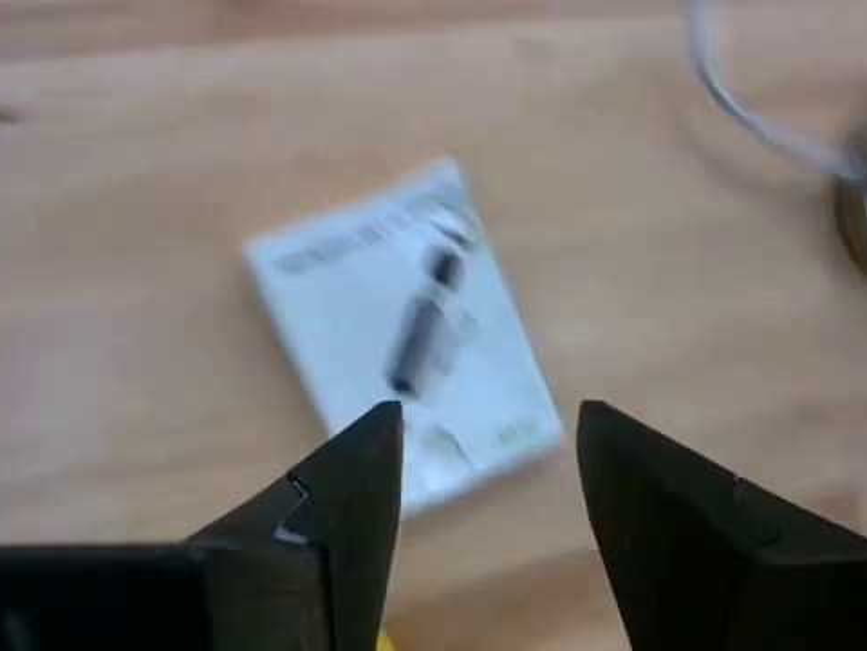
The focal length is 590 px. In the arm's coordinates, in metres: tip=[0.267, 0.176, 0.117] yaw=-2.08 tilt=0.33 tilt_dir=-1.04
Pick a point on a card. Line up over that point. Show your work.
Card: pixel (405, 333)
Going straight down, the gripper lands at: (424, 360)
Error right in the picture ≈ -0.008 m
Error up in the picture ≈ 0.010 m
Picture right, in the arm's axes = (cos(yaw), sin(yaw)) = (cos(-2.08), sin(-2.08)) = (-0.487, -0.873)
Picture up, in the arm's axes = (-sin(yaw), cos(yaw)) = (0.873, -0.487)
Move = error right × picture right + error up × picture up = -0.008 × (-0.487, -0.873) + 0.010 × (0.873, -0.487) = (0.013, 0.002) m
Target = tip + move = (0.267, 0.176) + (0.013, 0.002) = (0.280, 0.178) m
Distance to move = √(0.013² + 0.002²) = 0.013 m
Already lined up (within 0.02 m)? 0.013 < 0.02, so yes
